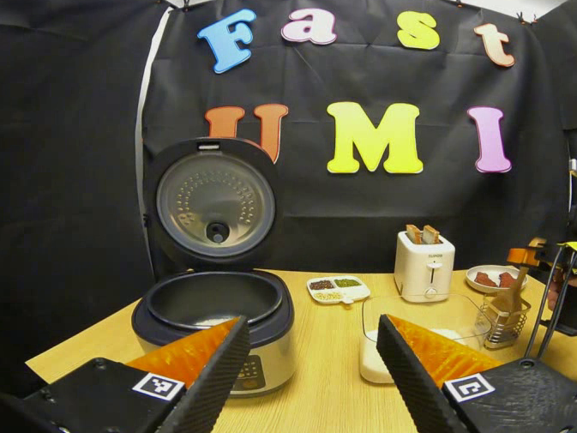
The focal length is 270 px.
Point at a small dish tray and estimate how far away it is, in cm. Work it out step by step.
Location: (343, 288)
Endpoints: (308, 289), (369, 289)
Size in the image = 369 − 308 = 61 px
Real size ≈ 15.3 cm
Distance from the camera = focal length × real size ÷ size in the image = 270 × 15.3 ÷ 61 = 67.7 cm
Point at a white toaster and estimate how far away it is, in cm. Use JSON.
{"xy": [423, 262], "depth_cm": 55.6}
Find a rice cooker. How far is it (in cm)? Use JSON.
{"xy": [209, 177], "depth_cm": 39.3}
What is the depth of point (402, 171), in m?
0.883
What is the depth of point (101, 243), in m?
0.703
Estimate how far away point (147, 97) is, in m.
0.853
